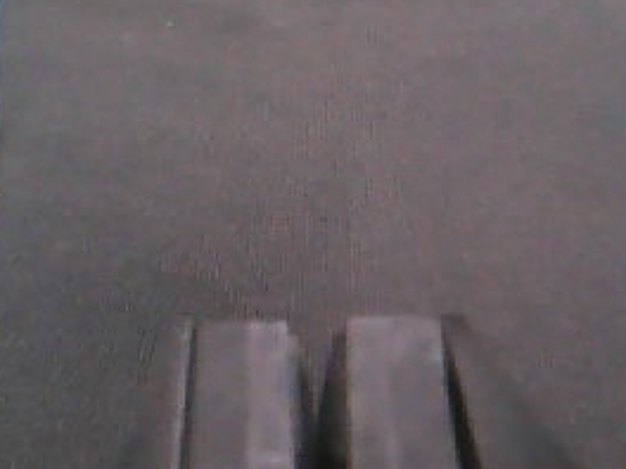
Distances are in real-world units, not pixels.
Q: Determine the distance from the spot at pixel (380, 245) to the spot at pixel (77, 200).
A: 0.139 meters
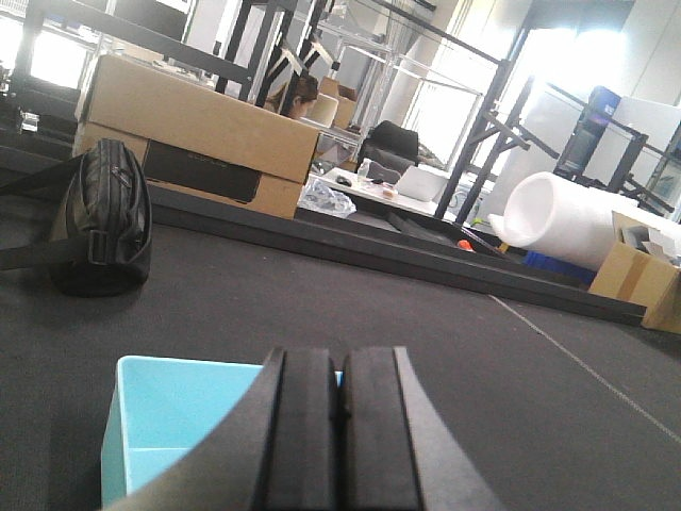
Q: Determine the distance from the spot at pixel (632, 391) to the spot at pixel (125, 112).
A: 1.156 meters
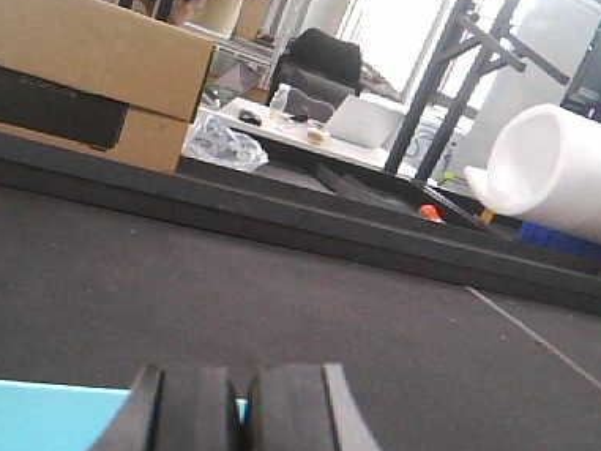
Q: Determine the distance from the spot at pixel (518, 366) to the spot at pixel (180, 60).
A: 0.648 meters
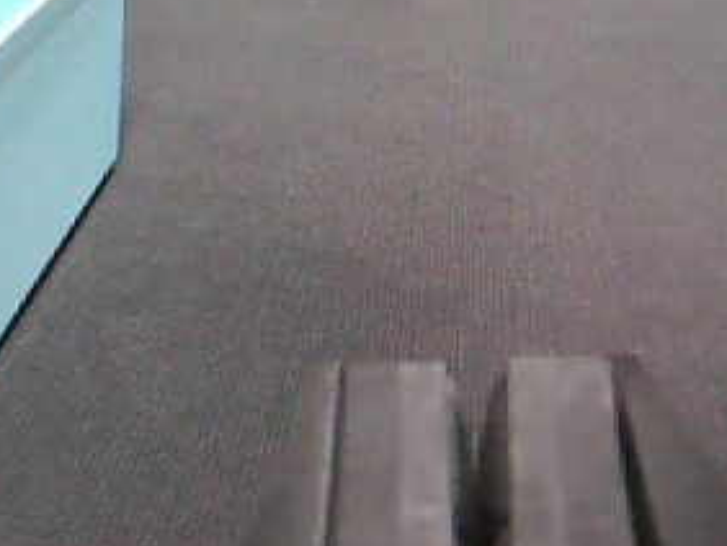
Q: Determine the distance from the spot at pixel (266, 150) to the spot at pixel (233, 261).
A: 0.101 meters
